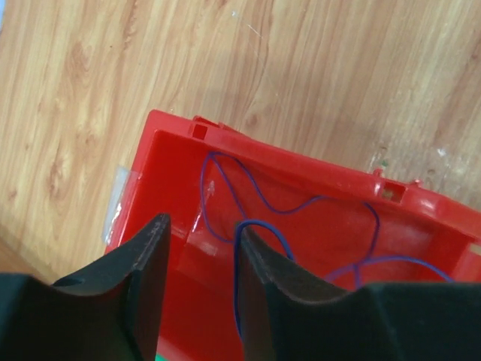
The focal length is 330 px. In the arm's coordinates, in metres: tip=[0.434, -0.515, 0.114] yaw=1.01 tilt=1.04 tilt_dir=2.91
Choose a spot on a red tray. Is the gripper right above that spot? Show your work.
Red tray: at (452, 244)
Going straight down, the gripper lands at: (262, 220)
Error right in the picture ≈ 0.102 m
Error up in the picture ≈ -0.008 m
Picture right, in the arm's axes = (cos(yaw), sin(yaw)) = (cos(1.01), sin(1.01)) = (0.532, 0.847)
Picture up, in the arm's axes = (-sin(yaw), cos(yaw)) = (-0.847, 0.532)
Move = error right * picture right + error up * picture up = 0.102 * (0.532, 0.847) + (-0.008) * (-0.847, 0.532) = (0.061, 0.082) m
New position = tip + move = (0.434, -0.515) + (0.061, 0.082) = (0.495, -0.433) m
Distance to move = sqrt(0.061^2 + 0.082^2) = 0.102 m
Lined up (within 0.02 m)? 0.102 >= 0.02, so no
